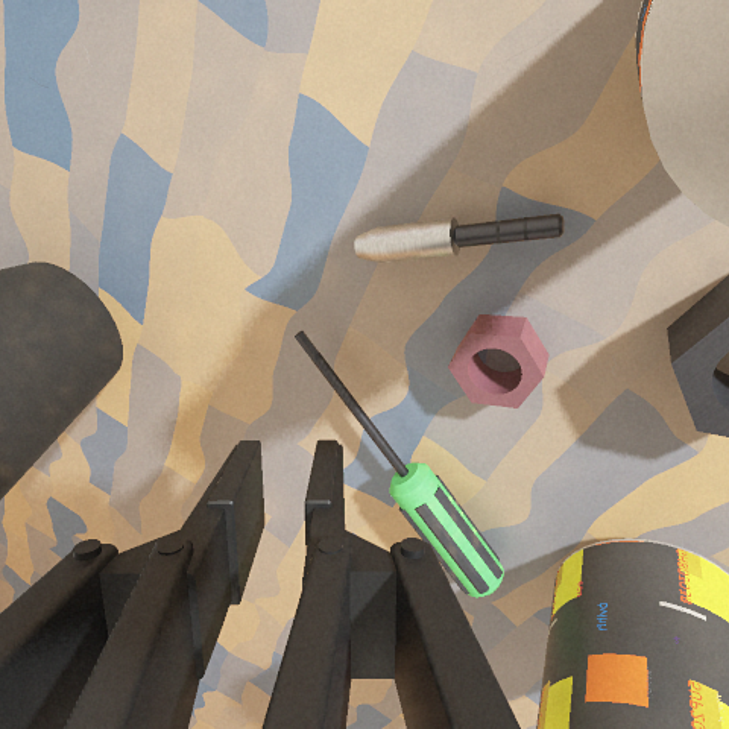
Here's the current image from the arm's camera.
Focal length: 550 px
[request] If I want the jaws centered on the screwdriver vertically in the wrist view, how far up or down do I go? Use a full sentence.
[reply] To line the gripper up with the screwdriver in its own frame, it must move 3.2 centimetres down.
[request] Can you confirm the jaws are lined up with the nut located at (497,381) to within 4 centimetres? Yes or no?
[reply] No
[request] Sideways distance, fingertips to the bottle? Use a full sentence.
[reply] I need to move sideways to line up with the bottle, and the move is 5.6 centimetres right.
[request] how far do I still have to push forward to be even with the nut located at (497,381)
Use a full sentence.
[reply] Ignoring sideways offset, the nut located at (497,381) is ahead of the fingertips along the gripper's axis by 3.1 centimetres.
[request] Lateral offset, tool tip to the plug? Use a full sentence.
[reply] The horizontal offset in the image from the tool tip to the plug is 4.5 centimetres right.
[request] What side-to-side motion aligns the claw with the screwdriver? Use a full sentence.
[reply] The left-right offset of the screwdriver with respect to the end effector is 4.4 centimetres right.
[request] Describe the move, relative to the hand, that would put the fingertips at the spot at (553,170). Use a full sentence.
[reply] Relative to the gripper's fingertips, the spot at (553,170) is positioned 7.2 centimetres right, 8.4 centimetres up and 1.5 centimetres forward.
